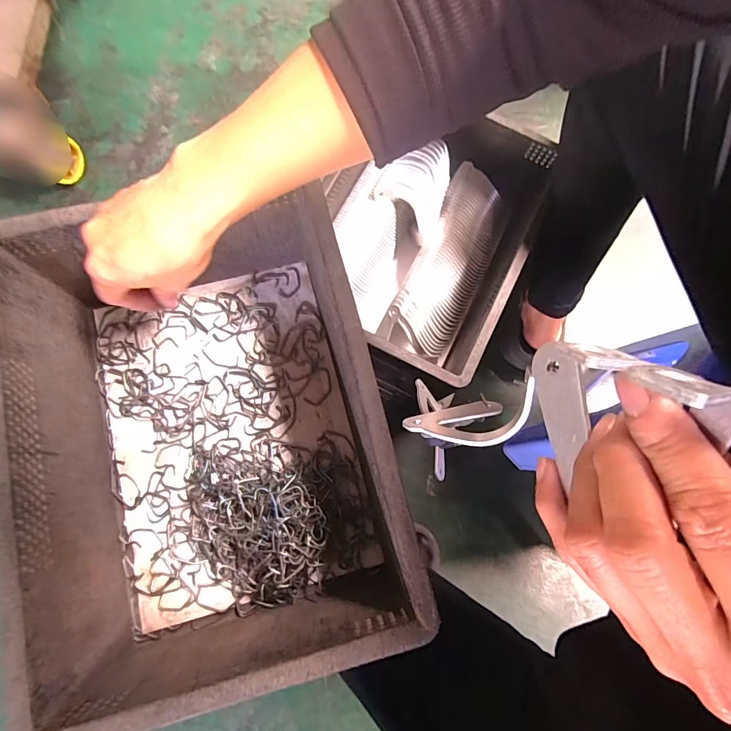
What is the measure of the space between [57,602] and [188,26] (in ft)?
3.322

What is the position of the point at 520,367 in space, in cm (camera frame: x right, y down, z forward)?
(23.8, 0.7, 64.0)

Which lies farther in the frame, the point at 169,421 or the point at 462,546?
the point at 462,546

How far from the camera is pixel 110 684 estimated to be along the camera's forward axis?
0.248 metres

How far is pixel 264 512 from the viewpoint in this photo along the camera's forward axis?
1.075 feet

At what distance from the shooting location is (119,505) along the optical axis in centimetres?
33.9

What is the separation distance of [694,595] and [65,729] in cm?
30.5

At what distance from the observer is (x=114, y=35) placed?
81.0 cm

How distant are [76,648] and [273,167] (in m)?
0.325

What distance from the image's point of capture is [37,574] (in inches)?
9.32

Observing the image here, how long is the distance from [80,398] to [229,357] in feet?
0.414

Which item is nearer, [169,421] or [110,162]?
[169,421]

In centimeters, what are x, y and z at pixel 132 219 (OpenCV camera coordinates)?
(-13.7, -8.4, 24.1)

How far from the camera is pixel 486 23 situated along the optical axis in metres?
0.194

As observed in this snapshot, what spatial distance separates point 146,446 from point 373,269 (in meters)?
0.379

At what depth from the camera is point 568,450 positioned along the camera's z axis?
161 millimetres

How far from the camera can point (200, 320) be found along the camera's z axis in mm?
392

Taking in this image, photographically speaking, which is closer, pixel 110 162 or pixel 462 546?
pixel 462 546

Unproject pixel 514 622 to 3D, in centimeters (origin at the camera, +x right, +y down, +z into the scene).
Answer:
(21.0, 36.7, 55.9)

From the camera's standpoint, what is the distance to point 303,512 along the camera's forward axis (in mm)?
329

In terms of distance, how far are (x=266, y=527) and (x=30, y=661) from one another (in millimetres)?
159

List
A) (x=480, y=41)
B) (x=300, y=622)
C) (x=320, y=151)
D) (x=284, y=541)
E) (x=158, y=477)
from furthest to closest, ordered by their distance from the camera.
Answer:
(x=158, y=477) > (x=284, y=541) > (x=300, y=622) > (x=320, y=151) > (x=480, y=41)

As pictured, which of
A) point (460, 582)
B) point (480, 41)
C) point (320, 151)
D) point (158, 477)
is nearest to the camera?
point (480, 41)
